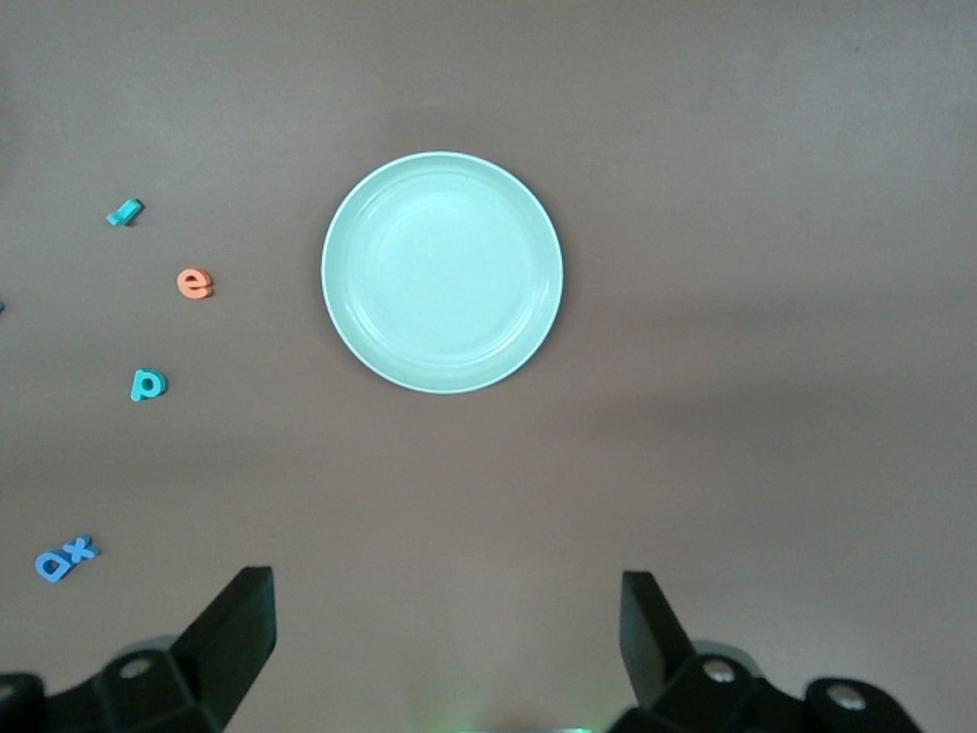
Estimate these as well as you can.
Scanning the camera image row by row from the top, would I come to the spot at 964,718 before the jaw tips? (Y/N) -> N
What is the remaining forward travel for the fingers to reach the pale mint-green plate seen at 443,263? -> 35.6 cm
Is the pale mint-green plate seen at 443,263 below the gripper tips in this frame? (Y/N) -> N
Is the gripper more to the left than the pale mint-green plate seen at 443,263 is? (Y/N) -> N
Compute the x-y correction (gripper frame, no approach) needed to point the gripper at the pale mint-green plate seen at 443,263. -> left by 2.8 cm, then up by 10.9 cm
